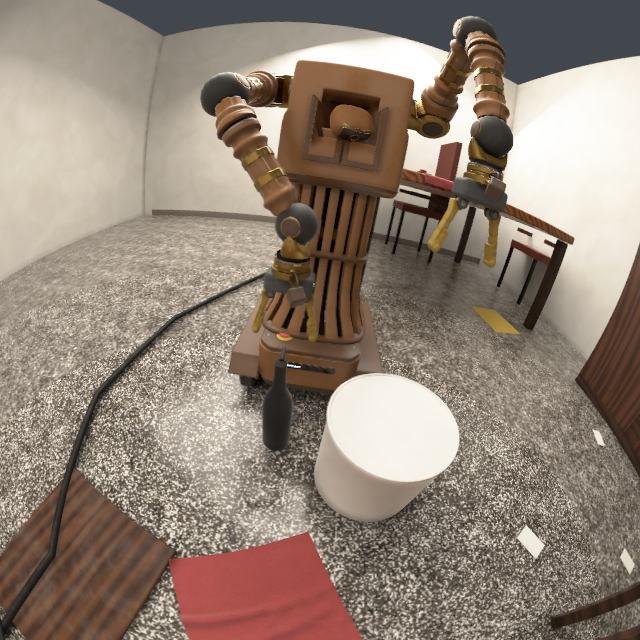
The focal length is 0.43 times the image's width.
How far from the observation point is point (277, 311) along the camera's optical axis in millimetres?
809

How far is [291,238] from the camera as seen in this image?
41.4 centimetres

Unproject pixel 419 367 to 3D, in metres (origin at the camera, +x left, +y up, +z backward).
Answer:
(-0.411, -0.196, -1.071)

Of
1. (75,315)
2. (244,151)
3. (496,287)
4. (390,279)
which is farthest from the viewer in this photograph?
(496,287)

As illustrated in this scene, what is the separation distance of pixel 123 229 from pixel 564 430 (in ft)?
12.551

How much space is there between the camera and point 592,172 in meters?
1.208

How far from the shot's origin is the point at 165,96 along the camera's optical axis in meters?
2.209

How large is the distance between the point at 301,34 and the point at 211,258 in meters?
2.827

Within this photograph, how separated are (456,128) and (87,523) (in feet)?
12.941

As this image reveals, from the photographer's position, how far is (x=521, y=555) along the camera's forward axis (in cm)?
38.4

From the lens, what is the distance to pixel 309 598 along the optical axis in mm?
338

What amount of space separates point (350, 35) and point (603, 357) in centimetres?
371.1

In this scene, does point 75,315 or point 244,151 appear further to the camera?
point 75,315

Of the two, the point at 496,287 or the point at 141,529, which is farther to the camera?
the point at 496,287

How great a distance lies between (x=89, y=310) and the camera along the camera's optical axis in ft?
3.362

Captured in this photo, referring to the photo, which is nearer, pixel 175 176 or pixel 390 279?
pixel 390 279

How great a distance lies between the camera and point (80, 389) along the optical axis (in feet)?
2.131

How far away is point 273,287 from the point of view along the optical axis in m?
0.471

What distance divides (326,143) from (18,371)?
135.8 cm

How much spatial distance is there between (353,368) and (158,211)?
3522 mm

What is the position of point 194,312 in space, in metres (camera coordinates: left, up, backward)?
(0.577, 0.034, -1.171)

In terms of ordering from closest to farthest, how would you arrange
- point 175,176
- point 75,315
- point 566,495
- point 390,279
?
point 566,495
point 75,315
point 390,279
point 175,176

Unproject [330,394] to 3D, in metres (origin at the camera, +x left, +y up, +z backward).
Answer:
(-0.034, -0.244, -0.877)
